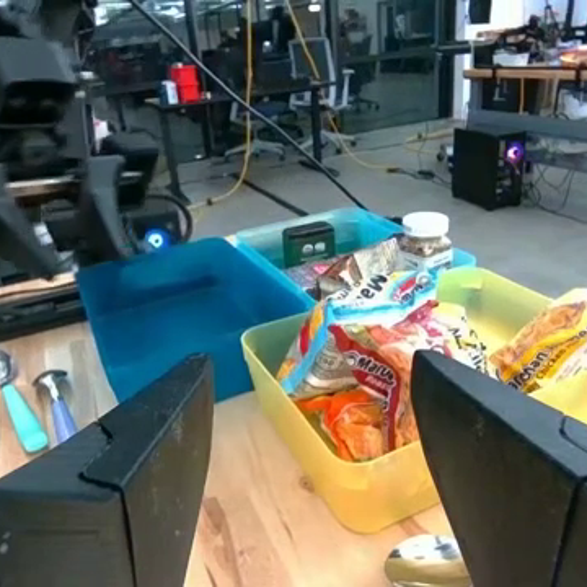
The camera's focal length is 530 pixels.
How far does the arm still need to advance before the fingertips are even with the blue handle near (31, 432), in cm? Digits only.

27.5

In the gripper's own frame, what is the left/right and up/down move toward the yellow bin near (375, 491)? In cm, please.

right 5.1, down 16.7

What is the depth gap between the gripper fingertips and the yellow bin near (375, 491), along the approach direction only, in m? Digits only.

0.156

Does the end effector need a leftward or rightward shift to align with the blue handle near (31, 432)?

left

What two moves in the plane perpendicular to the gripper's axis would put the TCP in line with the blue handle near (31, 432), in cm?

left 21.2, down 21.1

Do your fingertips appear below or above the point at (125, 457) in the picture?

above

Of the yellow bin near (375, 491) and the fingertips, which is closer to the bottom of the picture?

the yellow bin near (375, 491)

